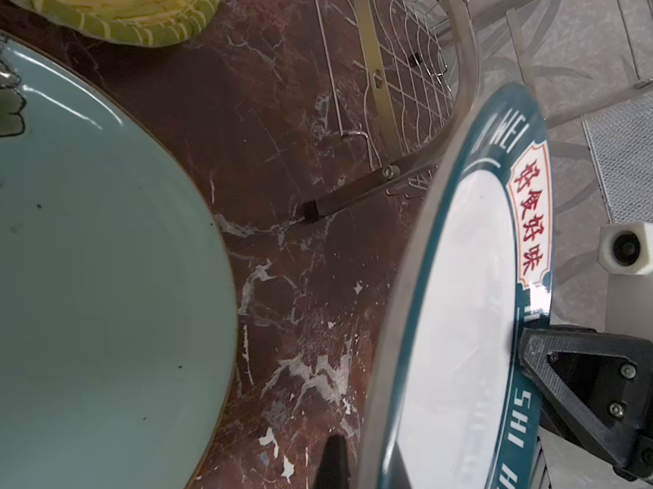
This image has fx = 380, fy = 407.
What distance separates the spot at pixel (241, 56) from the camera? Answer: The depth is 28.8 cm.
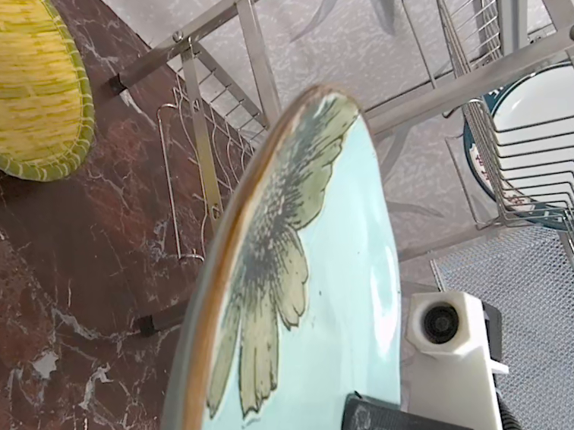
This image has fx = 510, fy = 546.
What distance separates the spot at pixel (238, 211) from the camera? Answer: The depth is 9.7 cm.
